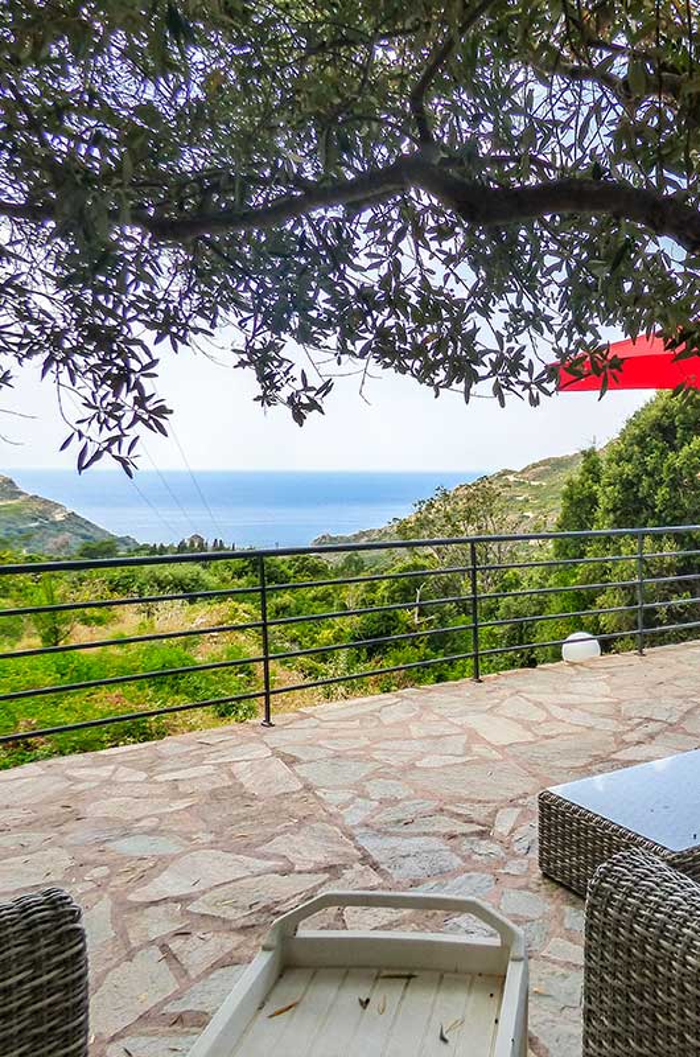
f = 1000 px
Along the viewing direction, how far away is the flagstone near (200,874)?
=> about 4.01 m
